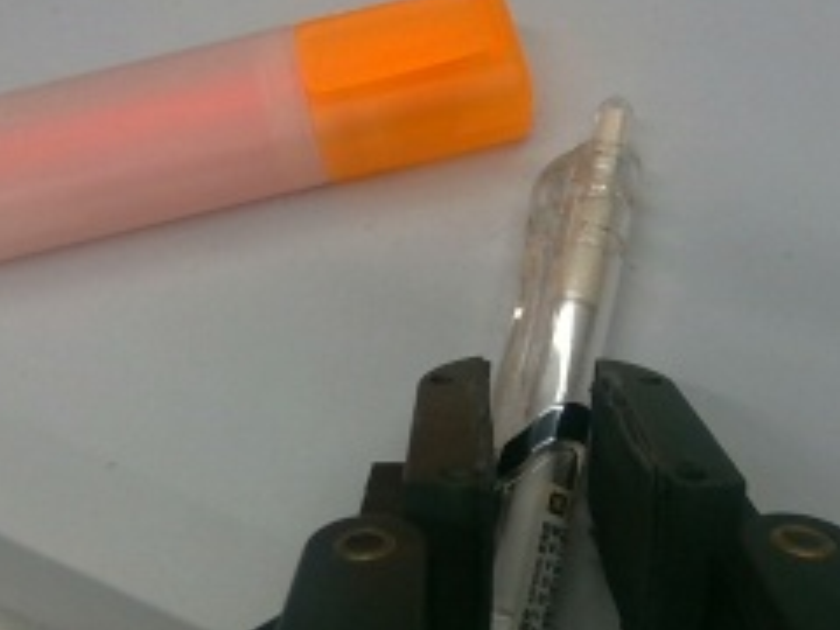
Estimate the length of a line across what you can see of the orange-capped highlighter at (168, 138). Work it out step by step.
Actual size ~ 2.5 cm
Endpoints: (150, 62), (186, 215)
Size in the image = sqrt((186 - 150)**2 + (215 - 62)**2) = 157 px
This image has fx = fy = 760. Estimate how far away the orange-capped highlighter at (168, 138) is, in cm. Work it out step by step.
Distance from the camera = focal length * actual size / size in the image = 760 * 2.5 / 157 = 12.1 cm
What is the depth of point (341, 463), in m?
0.12
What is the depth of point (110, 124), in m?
0.12
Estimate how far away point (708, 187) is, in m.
0.13
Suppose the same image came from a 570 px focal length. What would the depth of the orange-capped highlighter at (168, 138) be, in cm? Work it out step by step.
Distance from the camera = focal length * actual size / size in the image = 570 * 2.5 / 157 = 9.1 cm
